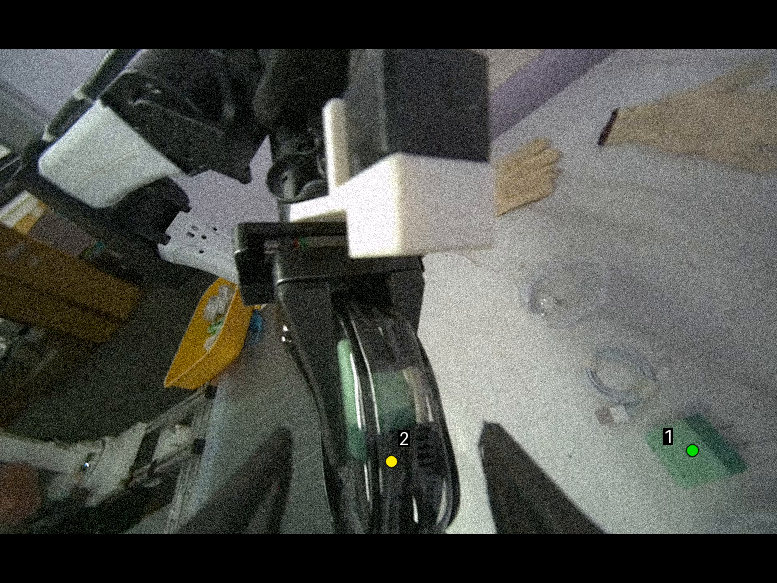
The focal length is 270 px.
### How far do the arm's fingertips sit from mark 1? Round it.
about 12 in

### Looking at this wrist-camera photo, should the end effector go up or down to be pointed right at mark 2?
down

